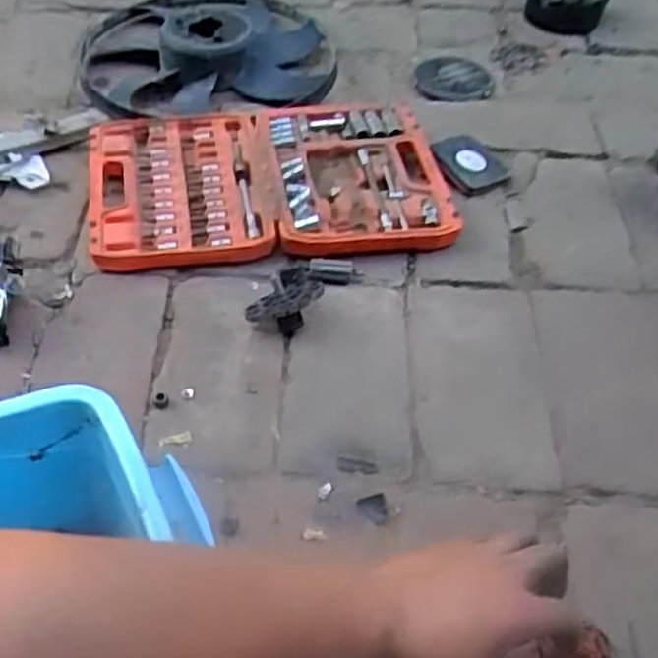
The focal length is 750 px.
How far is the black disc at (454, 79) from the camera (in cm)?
100.0
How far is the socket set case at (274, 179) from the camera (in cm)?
84.6
